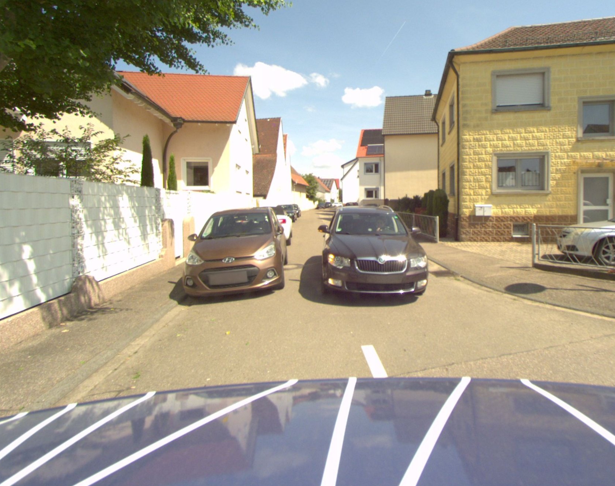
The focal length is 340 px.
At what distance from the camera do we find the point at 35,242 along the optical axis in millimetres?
4789

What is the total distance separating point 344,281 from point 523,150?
30.9 ft

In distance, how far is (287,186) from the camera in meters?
42.3

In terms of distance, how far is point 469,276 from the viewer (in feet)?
24.5

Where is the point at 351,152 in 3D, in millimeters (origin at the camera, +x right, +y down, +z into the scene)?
(5272, -10392, 37328)

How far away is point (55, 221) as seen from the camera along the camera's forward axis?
5.11 metres

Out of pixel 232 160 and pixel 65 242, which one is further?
pixel 232 160

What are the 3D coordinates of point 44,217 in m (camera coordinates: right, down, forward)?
(-3.38, -0.37, 4.91)

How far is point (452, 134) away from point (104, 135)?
12.7 meters

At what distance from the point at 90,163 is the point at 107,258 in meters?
4.99

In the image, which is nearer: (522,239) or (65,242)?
(65,242)

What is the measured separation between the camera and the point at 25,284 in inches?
184

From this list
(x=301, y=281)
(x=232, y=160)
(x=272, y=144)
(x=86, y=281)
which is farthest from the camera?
(x=272, y=144)

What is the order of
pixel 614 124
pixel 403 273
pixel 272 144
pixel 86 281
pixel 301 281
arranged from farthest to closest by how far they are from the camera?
pixel 272 144, pixel 614 124, pixel 301 281, pixel 86 281, pixel 403 273

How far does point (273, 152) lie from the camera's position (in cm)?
3360

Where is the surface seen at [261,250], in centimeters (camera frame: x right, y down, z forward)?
(-75, 12, 608)

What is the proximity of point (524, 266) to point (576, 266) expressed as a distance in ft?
3.69

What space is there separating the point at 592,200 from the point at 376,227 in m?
8.87

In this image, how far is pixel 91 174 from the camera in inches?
437

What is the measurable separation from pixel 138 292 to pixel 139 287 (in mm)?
207

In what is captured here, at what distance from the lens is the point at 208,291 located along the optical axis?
558 centimetres

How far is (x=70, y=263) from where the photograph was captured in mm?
5408
